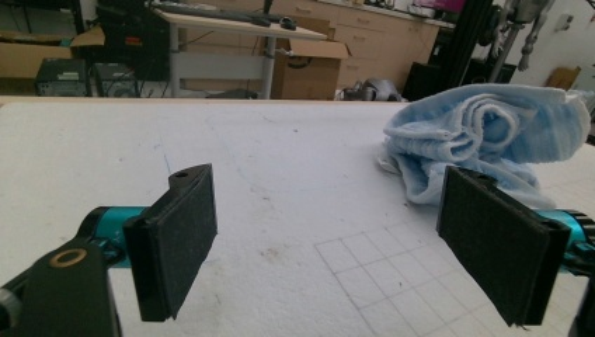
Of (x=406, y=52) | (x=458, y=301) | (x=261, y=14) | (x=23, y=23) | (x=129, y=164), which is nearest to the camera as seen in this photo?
(x=458, y=301)

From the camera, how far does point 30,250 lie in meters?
0.15

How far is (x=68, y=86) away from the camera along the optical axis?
1.19 meters

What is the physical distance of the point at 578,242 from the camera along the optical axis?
0.07m

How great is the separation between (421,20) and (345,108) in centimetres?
289.1

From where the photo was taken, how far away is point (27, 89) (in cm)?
161.6

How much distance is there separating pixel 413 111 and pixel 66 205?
0.29m

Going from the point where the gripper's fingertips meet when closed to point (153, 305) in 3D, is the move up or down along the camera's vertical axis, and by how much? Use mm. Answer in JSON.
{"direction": "down", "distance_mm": 23}

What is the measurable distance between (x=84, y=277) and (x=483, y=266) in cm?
8.8

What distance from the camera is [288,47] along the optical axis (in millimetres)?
2212

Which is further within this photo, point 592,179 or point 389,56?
point 389,56

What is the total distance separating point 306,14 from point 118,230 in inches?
101.71

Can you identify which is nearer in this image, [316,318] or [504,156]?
[316,318]

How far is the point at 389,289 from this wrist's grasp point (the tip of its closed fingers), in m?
0.09

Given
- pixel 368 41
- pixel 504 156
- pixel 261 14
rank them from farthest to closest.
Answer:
pixel 368 41 → pixel 261 14 → pixel 504 156

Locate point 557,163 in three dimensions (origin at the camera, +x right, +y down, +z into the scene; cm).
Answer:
(34.2, -0.7, 39.8)

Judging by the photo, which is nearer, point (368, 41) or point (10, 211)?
point (10, 211)

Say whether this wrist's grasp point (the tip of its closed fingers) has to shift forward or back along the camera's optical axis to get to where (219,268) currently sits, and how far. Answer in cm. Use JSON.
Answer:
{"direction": "forward", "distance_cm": 4.8}

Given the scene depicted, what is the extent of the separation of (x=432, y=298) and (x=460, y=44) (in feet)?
5.40

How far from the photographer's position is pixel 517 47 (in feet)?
10.30

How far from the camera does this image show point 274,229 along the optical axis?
0.643 feet

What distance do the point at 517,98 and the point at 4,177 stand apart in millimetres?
379

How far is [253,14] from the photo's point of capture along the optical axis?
5.507 feet

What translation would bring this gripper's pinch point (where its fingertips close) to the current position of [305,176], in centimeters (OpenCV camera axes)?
(-0.3, -0.1, 14.9)

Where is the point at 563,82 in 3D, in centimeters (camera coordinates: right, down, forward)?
(322.8, -105.0, 367.2)

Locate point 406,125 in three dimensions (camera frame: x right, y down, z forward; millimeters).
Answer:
(105, -42, 295)

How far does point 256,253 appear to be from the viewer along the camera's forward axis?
0.18 metres
